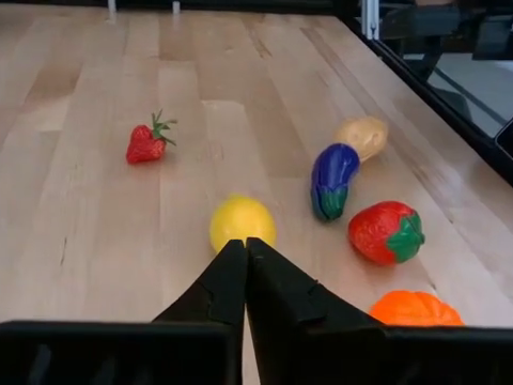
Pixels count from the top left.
If this photo were flipped horizontally, would the eggplant appear on the left or right side of the gripper? left
Would pulling the eggplant toward the lemon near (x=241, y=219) mean dragging it to the right in the image? no
